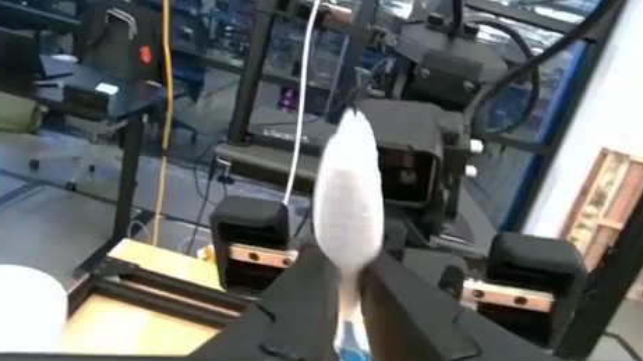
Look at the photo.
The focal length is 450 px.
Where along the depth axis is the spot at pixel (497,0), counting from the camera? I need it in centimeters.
338.6 cm
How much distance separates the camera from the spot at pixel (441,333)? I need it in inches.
2.6 in
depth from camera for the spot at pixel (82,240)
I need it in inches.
90.4 in
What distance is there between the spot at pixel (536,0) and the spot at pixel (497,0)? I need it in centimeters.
27.0 cm
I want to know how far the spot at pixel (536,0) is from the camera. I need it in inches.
132.0 in
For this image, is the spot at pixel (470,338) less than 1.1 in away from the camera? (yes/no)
no
